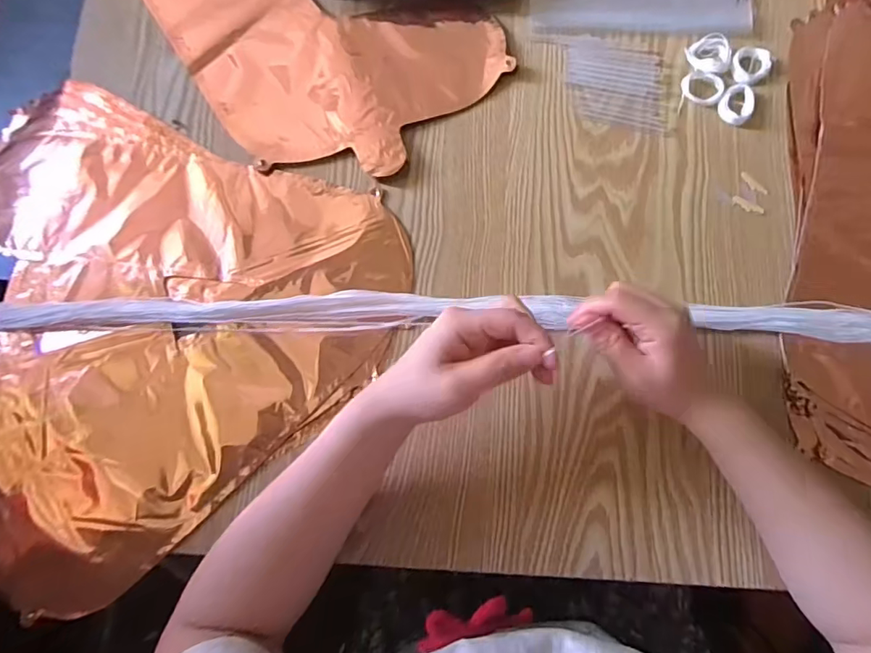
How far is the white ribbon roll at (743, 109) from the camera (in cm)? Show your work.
Endpoints: (736, 83), (736, 126)
True size ≈ 3.7 cm
Size in pixels = 126 − 83 = 43 px
Focal length ≈ 500 px
Depth = focal length × true size ÷ size in pixels = 500 × 3.7 ÷ 43 = 43.0 cm
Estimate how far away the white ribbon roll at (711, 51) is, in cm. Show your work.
Endpoints: (685, 53), (733, 53)
True size ≈ 4.3 cm
Size in pixels = 733 − 685 = 48 px
Depth = focal length × true size ÷ size in pixels = 500 × 4.3 ÷ 48 = 44.8 cm
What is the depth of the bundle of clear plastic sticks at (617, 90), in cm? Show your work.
Endpoints: (567, 83), (664, 83)
True size ≈ 8.6 cm
Size in pixels = 664 − 567 = 97 px
Depth = focal length × true size ÷ size in pixels = 500 × 8.6 ÷ 97 = 44.3 cm
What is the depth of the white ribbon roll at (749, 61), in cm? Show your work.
Endpoints: (731, 64), (773, 64)
True size ≈ 3.7 cm
Size in pixels = 773 − 731 = 42 px
Depth = focal length × true size ÷ size in pixels = 500 × 3.7 ÷ 42 = 44.0 cm
